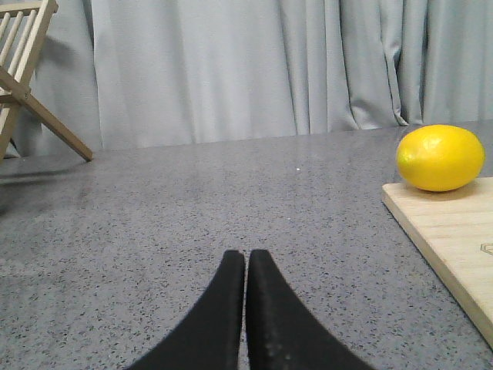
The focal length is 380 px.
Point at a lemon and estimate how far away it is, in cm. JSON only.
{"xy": [439, 157], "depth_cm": 33.8}
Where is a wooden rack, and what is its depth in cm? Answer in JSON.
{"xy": [27, 70], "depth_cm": 53.2}
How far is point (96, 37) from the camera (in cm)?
68.0
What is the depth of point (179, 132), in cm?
73.7
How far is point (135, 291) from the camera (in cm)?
29.7
